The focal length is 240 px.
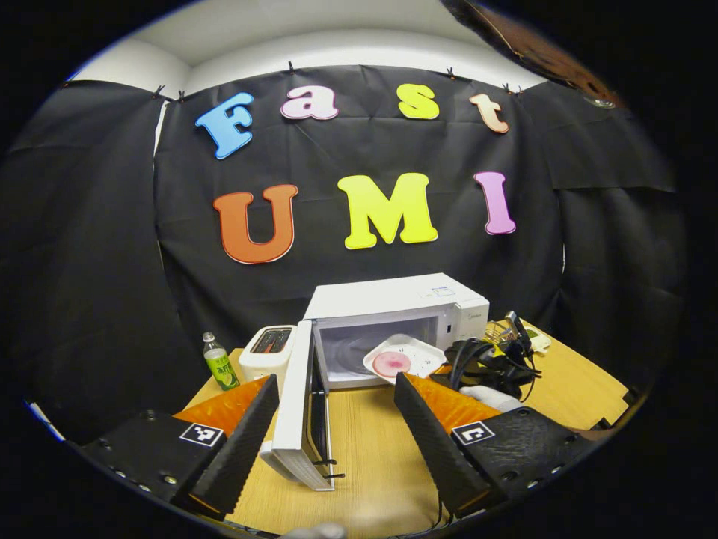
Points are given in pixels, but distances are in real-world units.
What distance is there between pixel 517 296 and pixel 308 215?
951mm

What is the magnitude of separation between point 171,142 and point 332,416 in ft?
3.91

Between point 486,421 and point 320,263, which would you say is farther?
point 320,263

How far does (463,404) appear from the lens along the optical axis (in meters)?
0.10

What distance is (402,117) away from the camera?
2.491ft

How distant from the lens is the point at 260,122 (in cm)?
68.2

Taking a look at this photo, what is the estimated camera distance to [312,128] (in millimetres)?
722

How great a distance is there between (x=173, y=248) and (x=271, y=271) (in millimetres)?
394

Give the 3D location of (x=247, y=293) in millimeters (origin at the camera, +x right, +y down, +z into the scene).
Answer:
(-380, 91, 752)

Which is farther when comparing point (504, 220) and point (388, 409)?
point (504, 220)

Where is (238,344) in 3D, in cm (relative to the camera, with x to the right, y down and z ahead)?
(-45.7, 32.6, 78.6)

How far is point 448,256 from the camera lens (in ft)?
2.78

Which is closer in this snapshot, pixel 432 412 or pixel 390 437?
pixel 432 412

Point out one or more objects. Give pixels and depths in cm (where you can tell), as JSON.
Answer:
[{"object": "green bottle", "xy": [218, 362], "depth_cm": 44.2}, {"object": "food", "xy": [390, 364]}, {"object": "white toaster", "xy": [268, 352], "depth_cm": 46.0}, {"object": "microwave door", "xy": [298, 415], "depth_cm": 18.9}]

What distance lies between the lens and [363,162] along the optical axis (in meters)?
0.78

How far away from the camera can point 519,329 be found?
1.164 feet

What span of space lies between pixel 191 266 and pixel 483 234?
3.570ft

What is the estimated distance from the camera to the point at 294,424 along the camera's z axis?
0.17 metres
